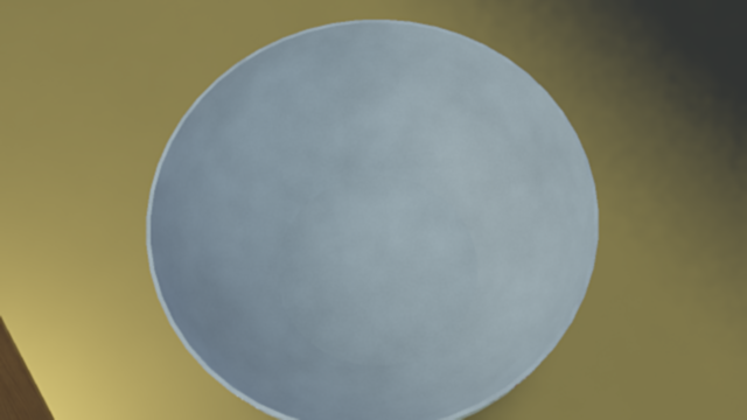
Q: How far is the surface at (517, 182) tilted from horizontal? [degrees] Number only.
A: 58
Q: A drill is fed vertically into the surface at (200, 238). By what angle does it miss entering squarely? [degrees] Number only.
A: 64
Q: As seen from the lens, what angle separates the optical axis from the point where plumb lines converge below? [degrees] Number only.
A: 24
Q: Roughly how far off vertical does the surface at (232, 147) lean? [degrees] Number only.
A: 21
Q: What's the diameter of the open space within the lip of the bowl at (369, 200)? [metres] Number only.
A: 0.17
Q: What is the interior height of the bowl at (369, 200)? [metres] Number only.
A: 0.08
